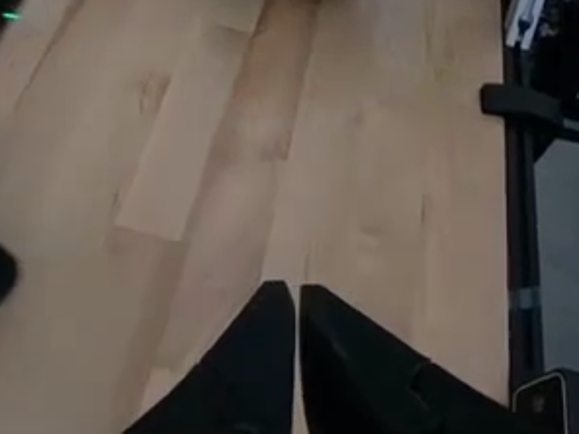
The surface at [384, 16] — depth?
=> around 53.1 cm
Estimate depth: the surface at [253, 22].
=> around 49.8 cm
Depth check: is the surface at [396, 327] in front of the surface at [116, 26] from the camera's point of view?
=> yes
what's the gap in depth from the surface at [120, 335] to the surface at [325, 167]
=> around 8.9 cm
